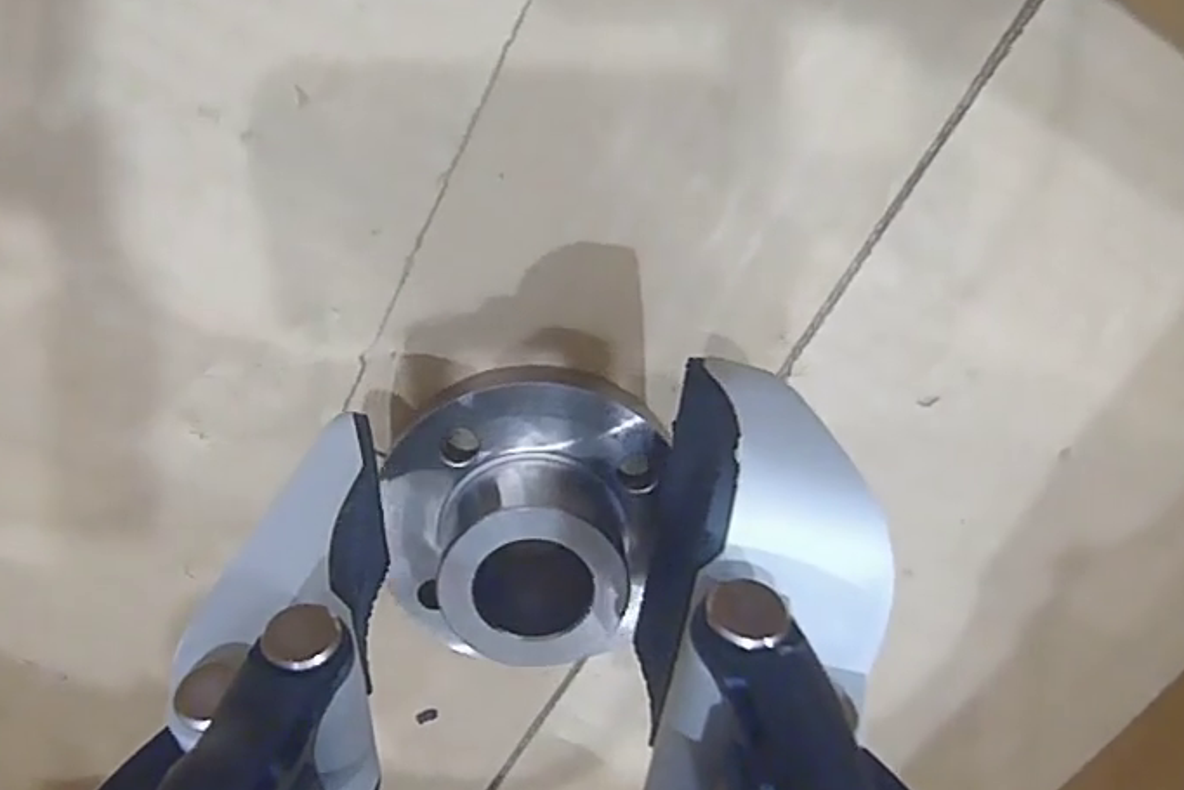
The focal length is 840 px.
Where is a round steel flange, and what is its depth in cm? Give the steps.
Location: (521, 514)
Edges: (495, 661), (536, 370)
Span in pixels = √((536 − 495)² + (661 − 370)²) = 294 px
Real span ≈ 4.5 cm
Depth = focal length × real span ÷ span in pixels = 840 × 4.5 ÷ 294 = 12.9 cm
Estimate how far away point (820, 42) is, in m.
0.11
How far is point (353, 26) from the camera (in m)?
0.11
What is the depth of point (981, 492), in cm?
14.4
